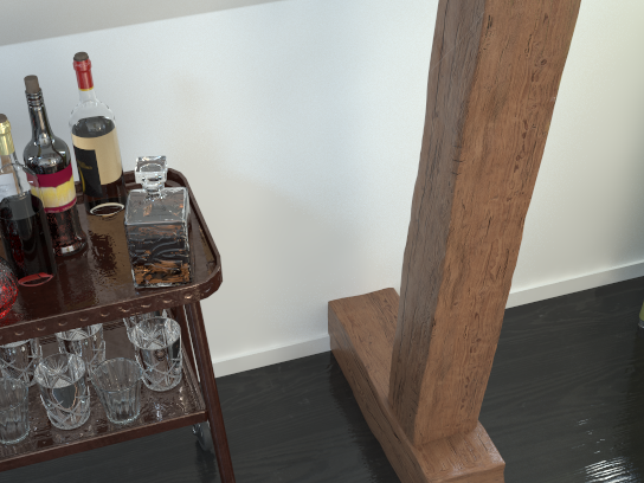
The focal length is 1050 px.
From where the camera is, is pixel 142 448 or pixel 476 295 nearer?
pixel 476 295

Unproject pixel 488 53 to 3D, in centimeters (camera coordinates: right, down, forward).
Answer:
(24, -27, 152)

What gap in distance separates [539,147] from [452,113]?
6.3 inches

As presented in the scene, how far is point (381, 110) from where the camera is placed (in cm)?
233

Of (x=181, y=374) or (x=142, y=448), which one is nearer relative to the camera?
(x=181, y=374)

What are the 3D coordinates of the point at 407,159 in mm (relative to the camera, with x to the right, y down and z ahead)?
(197, -189, 2430)

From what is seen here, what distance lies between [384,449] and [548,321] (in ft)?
2.11

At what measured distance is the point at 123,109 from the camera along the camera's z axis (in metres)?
2.13

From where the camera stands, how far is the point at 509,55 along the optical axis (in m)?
1.54

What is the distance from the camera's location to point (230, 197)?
233 centimetres

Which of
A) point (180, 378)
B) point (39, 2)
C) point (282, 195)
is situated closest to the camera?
point (39, 2)

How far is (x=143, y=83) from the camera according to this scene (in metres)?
2.11

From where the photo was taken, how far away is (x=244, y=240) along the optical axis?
241cm

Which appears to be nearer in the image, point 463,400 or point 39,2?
point 39,2

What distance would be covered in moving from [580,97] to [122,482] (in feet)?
4.53

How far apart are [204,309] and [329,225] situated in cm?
36

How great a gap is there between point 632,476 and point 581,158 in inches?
30.6

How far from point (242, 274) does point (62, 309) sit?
2.58 feet

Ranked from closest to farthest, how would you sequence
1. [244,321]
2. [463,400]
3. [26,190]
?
[26,190], [463,400], [244,321]

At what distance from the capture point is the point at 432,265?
1.88 meters

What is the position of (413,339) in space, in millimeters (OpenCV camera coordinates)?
(179, 191, 2055)

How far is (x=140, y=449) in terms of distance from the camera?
2.41 meters

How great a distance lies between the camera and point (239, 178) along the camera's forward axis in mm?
2309
